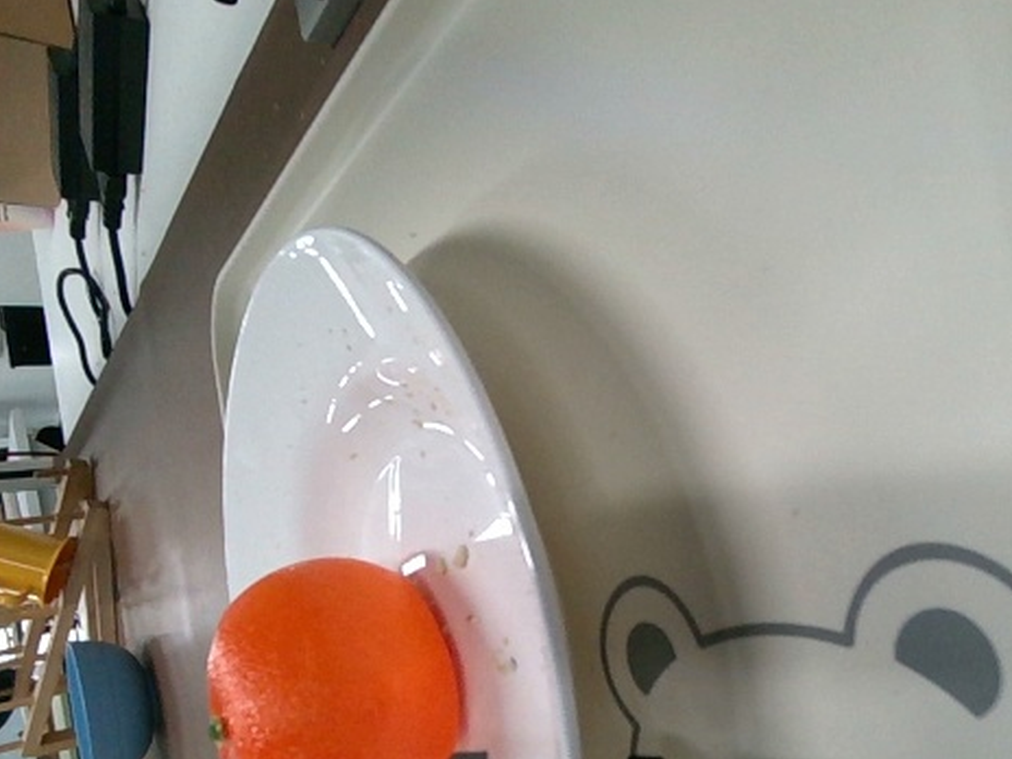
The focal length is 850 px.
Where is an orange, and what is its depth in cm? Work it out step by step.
Position in the image: (330, 666)
Opposite edges: (212, 721), (454, 667)
Apparent span = √((454 - 212)² + (721 - 667)²) = 248 px
Real span ≈ 6.2 cm
Depth = focal length · real span / apparent span = 850 · 6.2 / 248 = 21.2 cm
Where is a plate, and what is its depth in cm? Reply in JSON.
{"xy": [369, 452], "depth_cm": 25.7}
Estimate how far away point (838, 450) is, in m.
0.14
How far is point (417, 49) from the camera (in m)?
0.23
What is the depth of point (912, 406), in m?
0.13
